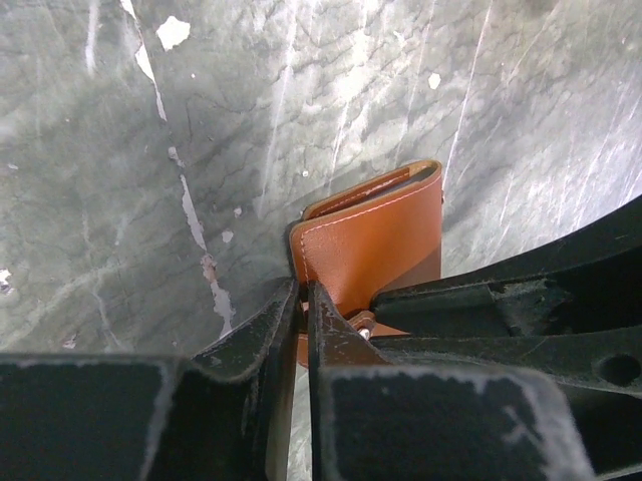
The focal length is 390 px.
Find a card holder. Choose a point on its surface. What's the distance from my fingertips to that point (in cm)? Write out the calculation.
Where the fingertips would meet: at (323, 292), depth ≈ 14.9 cm
Card holder: at (368, 241), depth ≈ 15.4 cm
Forward = object depth - fingertip depth = 15.4 - 14.9 = 0.5 cm
Right of the fingertips ≈ 1.8 cm
Down from the fingertips ≈ -2.0 cm
Total distance = sqrt(forward^2 + right^2 + down^2) = sqrt(0.5^2 + 1.8^2 + (-2.0)^2) = 2.7 cm
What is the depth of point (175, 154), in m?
0.110
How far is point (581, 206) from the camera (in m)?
0.351
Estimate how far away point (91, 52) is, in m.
0.090
